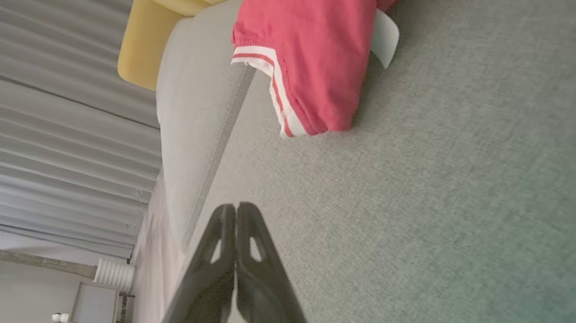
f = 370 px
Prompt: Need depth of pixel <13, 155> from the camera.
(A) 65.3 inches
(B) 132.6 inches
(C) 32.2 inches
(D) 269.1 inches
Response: B

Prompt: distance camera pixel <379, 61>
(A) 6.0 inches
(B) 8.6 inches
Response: B

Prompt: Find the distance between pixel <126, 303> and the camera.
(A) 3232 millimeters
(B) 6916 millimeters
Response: A

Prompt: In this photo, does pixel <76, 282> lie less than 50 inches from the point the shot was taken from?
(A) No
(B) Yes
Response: A

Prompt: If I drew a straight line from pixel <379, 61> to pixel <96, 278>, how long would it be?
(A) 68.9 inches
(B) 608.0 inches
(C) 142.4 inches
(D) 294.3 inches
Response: C

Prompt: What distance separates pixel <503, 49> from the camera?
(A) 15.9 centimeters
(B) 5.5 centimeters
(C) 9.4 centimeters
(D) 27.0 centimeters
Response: A

